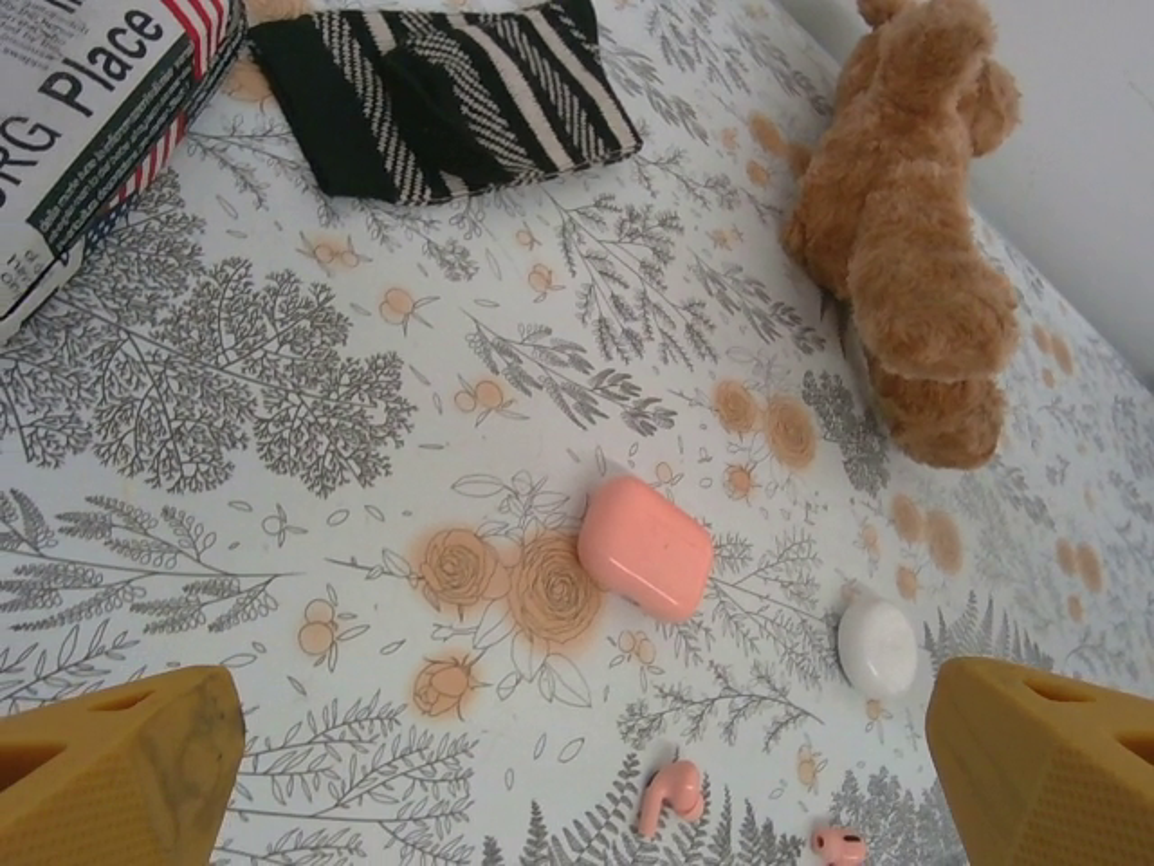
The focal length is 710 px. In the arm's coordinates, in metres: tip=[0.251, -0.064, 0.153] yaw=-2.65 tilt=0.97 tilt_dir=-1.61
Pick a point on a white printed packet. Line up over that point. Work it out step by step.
White printed packet: at (91, 109)
Spot straight below the gripper: (292, 697)
Error right in the picture ≈ -0.078 m
Error up in the picture ≈ 0.146 m
Picture right, in the arm's axes = (cos(yaw), sin(yaw)) = (cos(-2.65), sin(-2.65)) = (-0.882, -0.472)
Picture up, in the arm's axes = (-sin(yaw), cos(yaw)) = (0.472, -0.882)
Move = error right · picture right + error up · picture up = -0.078 · (-0.882, -0.472) + 0.146 · (0.472, -0.882) = (0.138, -0.092) m
Target = tip + move = (0.251, -0.064) + (0.138, -0.092) = (0.389, -0.156) m
Distance to move = √(0.138² + (-0.092)²) = 0.166 m
Lined up before moving (within 0.02 m)? 0.166 ≥ 0.02, so no
